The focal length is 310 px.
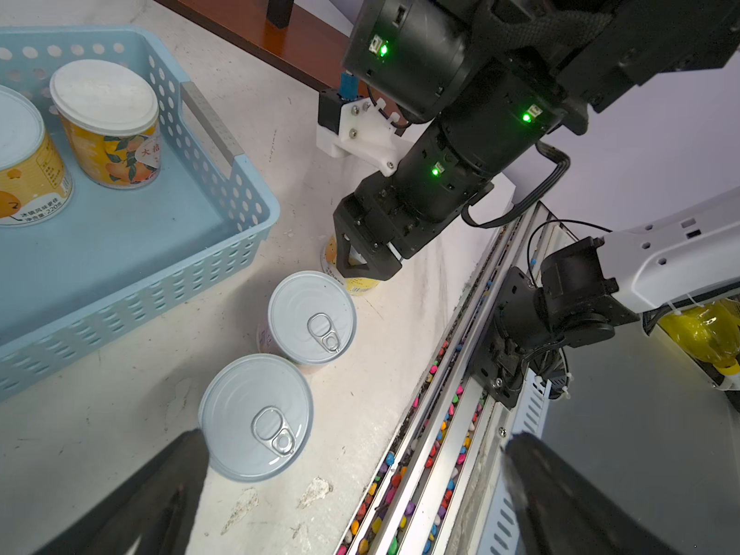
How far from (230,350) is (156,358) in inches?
2.15

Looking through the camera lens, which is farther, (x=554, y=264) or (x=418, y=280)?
(x=418, y=280)

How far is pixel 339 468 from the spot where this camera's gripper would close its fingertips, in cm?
21.0

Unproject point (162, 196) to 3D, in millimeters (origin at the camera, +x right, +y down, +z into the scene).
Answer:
(-202, -74, 296)

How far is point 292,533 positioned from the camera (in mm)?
242

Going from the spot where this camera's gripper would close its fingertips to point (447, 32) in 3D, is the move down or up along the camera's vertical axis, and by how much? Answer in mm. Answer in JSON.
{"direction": "up", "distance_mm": 160}

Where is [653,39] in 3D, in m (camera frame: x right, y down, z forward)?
(0.112, -0.088, 0.126)

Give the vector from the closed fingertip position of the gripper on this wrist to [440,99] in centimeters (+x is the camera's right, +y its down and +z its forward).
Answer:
(4.1, -13.9, 7.1)

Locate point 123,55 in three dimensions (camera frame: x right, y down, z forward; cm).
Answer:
(-21.8, -18.4, 26.6)

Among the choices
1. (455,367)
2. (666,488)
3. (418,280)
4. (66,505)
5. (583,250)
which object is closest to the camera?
(66,505)

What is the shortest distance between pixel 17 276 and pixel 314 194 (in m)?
0.271

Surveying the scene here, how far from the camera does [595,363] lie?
19.42 inches

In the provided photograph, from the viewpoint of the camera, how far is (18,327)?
0.213m

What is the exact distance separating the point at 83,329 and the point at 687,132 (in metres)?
0.739

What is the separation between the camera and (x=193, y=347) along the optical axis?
0.260 meters

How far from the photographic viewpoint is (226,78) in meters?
0.395

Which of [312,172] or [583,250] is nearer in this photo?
[583,250]

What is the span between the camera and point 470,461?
0.337 metres

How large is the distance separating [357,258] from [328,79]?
31.7cm

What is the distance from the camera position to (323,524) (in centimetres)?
25.3

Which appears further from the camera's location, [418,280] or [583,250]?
[418,280]

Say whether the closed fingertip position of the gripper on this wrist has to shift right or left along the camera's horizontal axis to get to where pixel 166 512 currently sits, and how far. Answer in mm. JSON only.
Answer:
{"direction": "left", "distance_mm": 46}

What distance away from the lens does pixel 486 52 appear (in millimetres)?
155

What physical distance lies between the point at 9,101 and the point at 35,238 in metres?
0.092

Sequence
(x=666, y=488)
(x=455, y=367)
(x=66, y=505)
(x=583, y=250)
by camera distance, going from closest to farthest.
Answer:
(x=66, y=505)
(x=583, y=250)
(x=455, y=367)
(x=666, y=488)

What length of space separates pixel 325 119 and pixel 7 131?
0.720 feet

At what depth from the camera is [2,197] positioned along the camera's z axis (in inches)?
8.25
